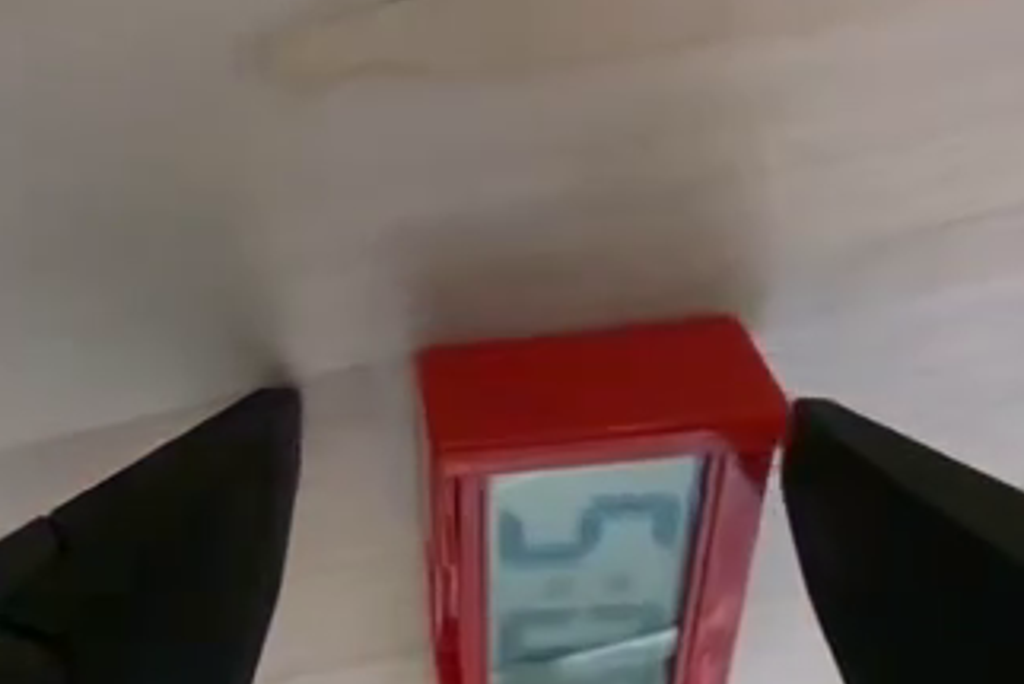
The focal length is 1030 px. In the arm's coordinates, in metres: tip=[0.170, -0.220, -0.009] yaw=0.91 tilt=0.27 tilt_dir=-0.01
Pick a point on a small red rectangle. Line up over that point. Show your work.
Small red rectangle: pixel (599, 567)
Going straight down, the gripper lands at: (534, 437)
Offset right in the picture: about 0.006 m
Offset up in the picture: about -0.011 m
Picture right, in the arm's axes = (cos(yaw), sin(yaw)) = (cos(0.91), sin(0.91)) = (0.614, 0.790)
Picture up, in the arm's axes = (-sin(yaw), cos(yaw)) = (-0.790, 0.614)
Move = offset right * picture right + offset up * picture up = 0.006 * (0.614, 0.790) + (-0.011) * (-0.790, 0.614) = (0.012, -0.002) m
Goal = tip + move = (0.170, -0.220) + (0.012, -0.002) = (0.182, -0.222) m
Distance to move = sqrt(0.012^2 + (-0.002)^2) = 0.012 m
Lined up to begin with (within 0.02 m)? 0.012 < 0.02, so yes
